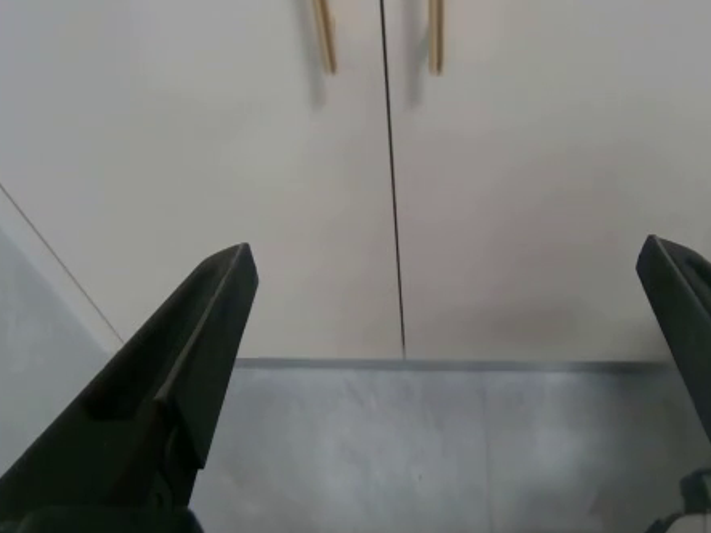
| the spot at pixel (572,264) depth | 19.6 in |
| farthest of the cabinet doors at (381,162) and the spot at pixel (146,211) | the spot at pixel (146,211) |
| measured depth of the spot at pixel (607,492) | 25.8 in |
